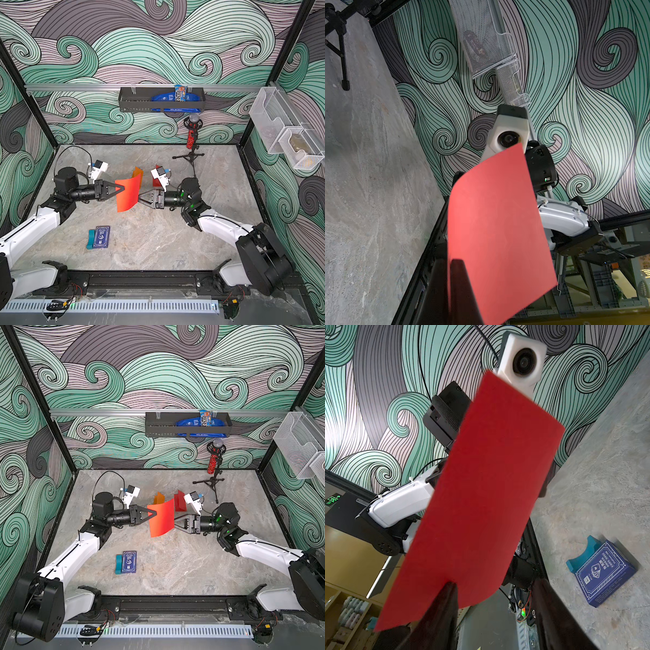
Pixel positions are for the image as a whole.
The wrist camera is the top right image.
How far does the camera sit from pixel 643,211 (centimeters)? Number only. 85.3
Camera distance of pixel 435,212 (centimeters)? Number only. 64.8
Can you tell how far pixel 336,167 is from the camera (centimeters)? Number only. 29.5
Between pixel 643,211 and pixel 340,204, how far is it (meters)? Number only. 1.034
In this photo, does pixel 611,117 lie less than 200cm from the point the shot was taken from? Yes.
